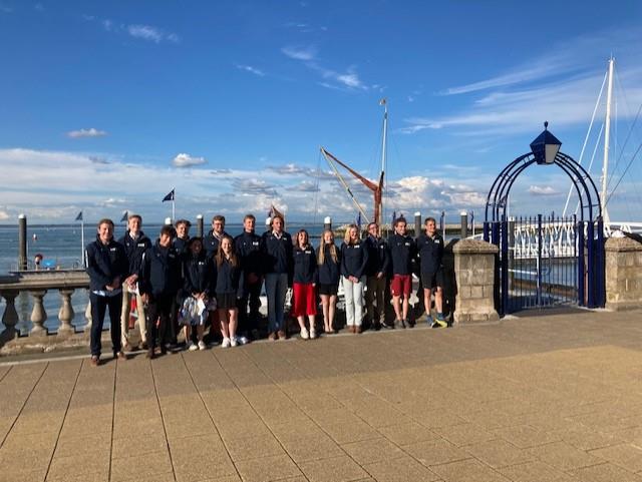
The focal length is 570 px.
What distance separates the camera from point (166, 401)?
529 cm

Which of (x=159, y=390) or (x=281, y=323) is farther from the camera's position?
(x=281, y=323)

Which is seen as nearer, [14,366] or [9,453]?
[9,453]

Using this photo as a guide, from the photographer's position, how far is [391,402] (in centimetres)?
521

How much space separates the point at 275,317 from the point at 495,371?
3.26 metres

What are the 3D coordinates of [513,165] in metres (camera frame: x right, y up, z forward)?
(3.59, 1.41, 10.71)

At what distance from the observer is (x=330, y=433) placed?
175 inches

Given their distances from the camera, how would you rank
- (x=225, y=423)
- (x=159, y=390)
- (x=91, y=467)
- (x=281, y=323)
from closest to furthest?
(x=91, y=467)
(x=225, y=423)
(x=159, y=390)
(x=281, y=323)

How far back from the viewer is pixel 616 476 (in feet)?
12.1

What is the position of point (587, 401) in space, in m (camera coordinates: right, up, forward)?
(2.41, -1.45, 5.18)

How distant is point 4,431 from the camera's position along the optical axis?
4594 mm

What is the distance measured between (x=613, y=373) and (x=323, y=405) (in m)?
3.26

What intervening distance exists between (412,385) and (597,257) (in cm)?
663

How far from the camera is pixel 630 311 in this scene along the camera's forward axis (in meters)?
10.5

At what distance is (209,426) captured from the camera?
15.1 ft

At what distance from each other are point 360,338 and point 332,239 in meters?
1.53

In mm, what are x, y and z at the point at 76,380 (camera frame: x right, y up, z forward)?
(-2601, -1485, 6098)

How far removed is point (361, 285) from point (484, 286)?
2.29m

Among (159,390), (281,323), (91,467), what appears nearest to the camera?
(91,467)

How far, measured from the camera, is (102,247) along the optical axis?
6.94 m

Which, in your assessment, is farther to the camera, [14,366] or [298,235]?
[298,235]

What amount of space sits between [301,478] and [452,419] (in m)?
1.59

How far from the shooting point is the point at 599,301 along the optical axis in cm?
1072
